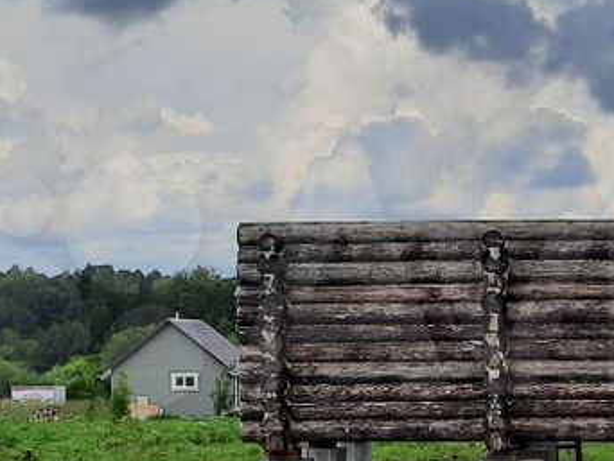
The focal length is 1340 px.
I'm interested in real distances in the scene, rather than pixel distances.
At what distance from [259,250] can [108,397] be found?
40.1 metres

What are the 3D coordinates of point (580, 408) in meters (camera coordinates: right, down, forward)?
(3.66, 2.38, 17.57)

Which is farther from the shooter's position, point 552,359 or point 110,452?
point 110,452

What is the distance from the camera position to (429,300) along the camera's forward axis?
59.5 ft

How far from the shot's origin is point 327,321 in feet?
60.5

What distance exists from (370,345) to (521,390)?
2.17 m

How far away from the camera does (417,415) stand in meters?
18.0

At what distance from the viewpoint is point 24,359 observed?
3188 inches

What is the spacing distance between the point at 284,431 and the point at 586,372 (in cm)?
419

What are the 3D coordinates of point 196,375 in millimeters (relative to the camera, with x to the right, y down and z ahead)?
(-5099, 6771, 62560)

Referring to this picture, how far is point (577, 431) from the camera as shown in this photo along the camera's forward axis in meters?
17.5

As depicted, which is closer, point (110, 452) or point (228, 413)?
point (110, 452)

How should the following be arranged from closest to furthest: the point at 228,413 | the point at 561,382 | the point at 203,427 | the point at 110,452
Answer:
the point at 561,382 < the point at 110,452 < the point at 203,427 < the point at 228,413

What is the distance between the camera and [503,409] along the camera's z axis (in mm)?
17668

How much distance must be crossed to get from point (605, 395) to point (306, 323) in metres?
4.22

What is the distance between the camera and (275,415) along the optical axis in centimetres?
1822

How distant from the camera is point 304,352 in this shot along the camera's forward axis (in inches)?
727

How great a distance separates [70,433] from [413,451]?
7.94m

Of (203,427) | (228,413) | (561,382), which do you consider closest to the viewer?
(561,382)

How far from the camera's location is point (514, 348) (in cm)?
1789

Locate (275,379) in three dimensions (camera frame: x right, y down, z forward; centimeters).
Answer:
(-43, 203, 1824)

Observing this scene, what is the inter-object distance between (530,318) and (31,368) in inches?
2550

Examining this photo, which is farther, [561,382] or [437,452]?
[437,452]
